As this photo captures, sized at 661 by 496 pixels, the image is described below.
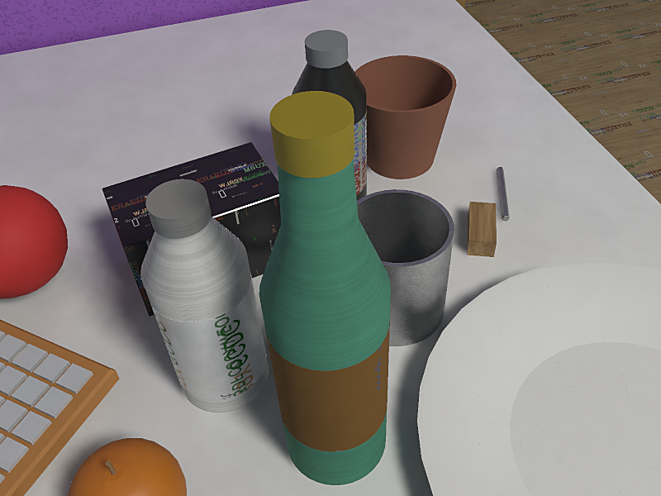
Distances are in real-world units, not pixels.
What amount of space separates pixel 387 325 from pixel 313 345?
0.130 ft

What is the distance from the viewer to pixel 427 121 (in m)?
0.517

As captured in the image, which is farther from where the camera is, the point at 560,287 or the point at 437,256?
the point at 560,287

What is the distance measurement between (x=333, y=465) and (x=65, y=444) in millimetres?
167

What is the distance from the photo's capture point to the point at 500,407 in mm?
402

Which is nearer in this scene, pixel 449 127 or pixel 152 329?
pixel 152 329

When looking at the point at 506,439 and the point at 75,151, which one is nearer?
the point at 506,439

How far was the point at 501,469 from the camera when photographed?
1.225 feet

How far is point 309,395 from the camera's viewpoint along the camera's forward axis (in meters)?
0.313

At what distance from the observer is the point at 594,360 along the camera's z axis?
1.395 feet

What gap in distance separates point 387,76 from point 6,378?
37.6 centimetres

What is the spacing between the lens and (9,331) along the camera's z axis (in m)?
0.450

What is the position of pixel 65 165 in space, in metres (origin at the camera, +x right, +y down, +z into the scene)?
(-0.241, -0.075, 0.601)

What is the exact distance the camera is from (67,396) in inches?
16.06

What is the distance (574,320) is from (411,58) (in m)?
0.259

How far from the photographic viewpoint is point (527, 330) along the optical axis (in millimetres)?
436

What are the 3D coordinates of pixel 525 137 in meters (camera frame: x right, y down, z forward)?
(0.178, -0.100, 0.601)
